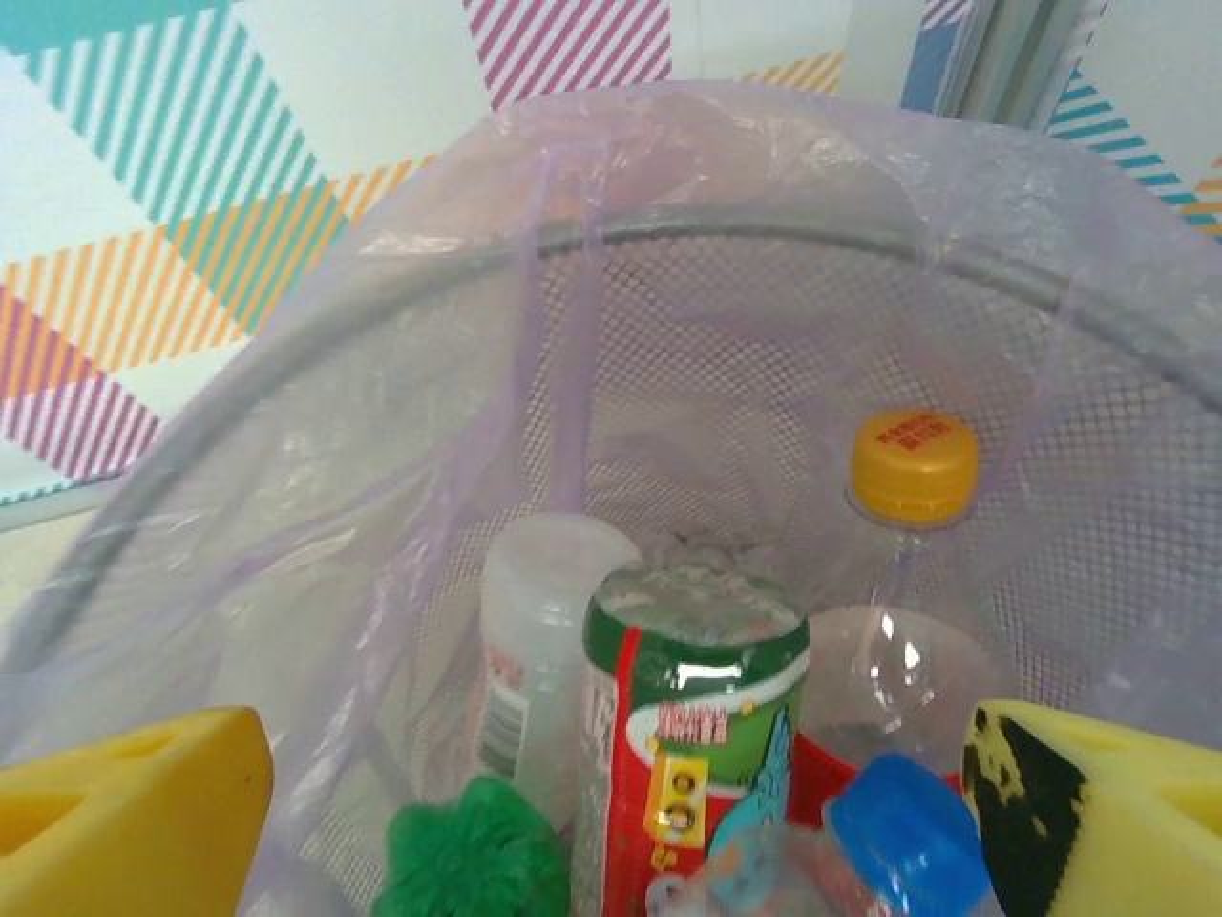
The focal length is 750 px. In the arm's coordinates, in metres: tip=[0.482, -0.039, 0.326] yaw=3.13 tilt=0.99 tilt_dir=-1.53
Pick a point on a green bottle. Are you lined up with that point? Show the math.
Green bottle: at (468, 860)
Going straight down, the gripper lands at: (648, 823)
Gap right in the image ≈ -0.059 m
Gap up in the image ≈ -0.006 m
Image right, in the arm's axes = (cos(yaw), sin(yaw)) = (cos(3.13), sin(3.13)) = (-1.000, 0.012)
Image up, in the arm's axes = (-sin(yaw), cos(yaw)) = (-0.012, -1.000)
Move = gap right * image right + gap up * image up = -0.059 * (-1.000, 0.012) + (-0.006) * (-0.012, -1.000) = (0.059, 0.005) m
Goal = tip + move = (0.482, -0.039) + (0.059, 0.005) = (0.541, -0.034) m
Length of the move = sqrt(0.059^2 + 0.005^2) = 0.059 m
Lined up (within 0.02 m)? 0.059 >= 0.02, so no
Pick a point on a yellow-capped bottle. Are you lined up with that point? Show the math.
Yellow-capped bottle: at (913, 469)
Going straight down, the gripper lands at: (648, 823)
Gap right in the image ≈ 0.067 m
Gap up in the image ≈ 0.072 m
Image right, in the arm's axes = (cos(yaw), sin(yaw)) = (cos(3.13), sin(3.13)) = (-1.000, 0.012)
Image up, in the arm's axes = (-sin(yaw), cos(yaw)) = (-0.012, -1.000)
Move = gap right * image right + gap up * image up = 0.067 * (-1.000, 0.012) + 0.072 * (-0.012, -1.000) = (-0.068, -0.071) m
Goal = tip + move = (0.482, -0.039) + (-0.068, -0.071) = (0.414, -0.110) m
Length of the move = sqrt((-0.068)^2 + (-0.071)^2) = 0.098 m
Lined up (within 0.02 m)? 0.098 >= 0.02, so no
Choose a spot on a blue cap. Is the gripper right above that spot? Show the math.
Blue cap: at (917, 831)
Going straight down, the gripper lands at: (648, 823)
Gap right in the image ≈ 0.056 m
Gap up in the image ≈ -0.004 m
Image right, in the arm's axes = (cos(yaw), sin(yaw)) = (cos(3.13), sin(3.13)) = (-1.000, 0.012)
Image up, in the arm's axes = (-sin(yaw), cos(yaw)) = (-0.012, -1.000)
Move = gap right * image right + gap up * image up = 0.056 * (-1.000, 0.012) + (-0.004) * (-0.012, -1.000) = (-0.056, 0.005) m
Goal = tip + move = (0.482, -0.039) + (-0.056, 0.005) = (0.426, -0.034) m
Length of the move = sqrt((-0.056)^2 + 0.005^2) = 0.056 m
Lined up (within 0.02 m)? 0.056 >= 0.02, so no
